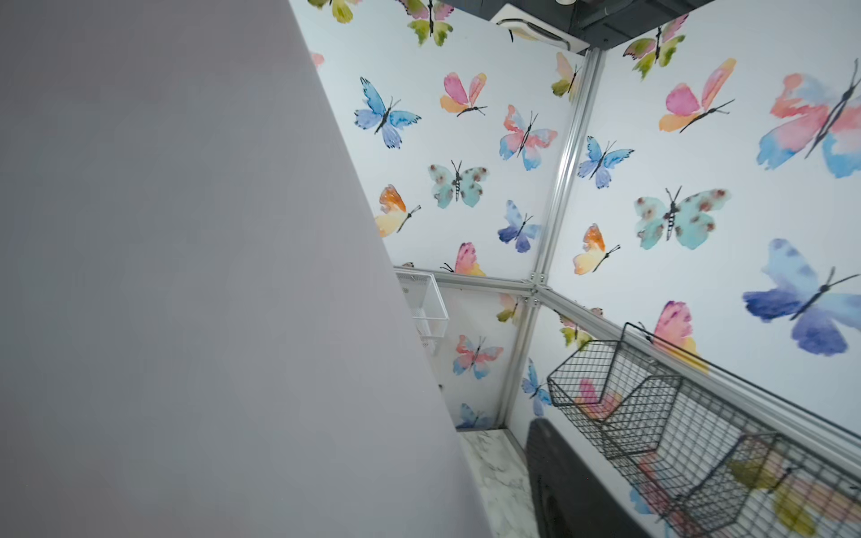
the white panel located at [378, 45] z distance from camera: 23.6 inches
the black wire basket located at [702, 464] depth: 16.6 inches
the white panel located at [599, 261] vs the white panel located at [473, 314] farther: the white panel located at [473, 314]
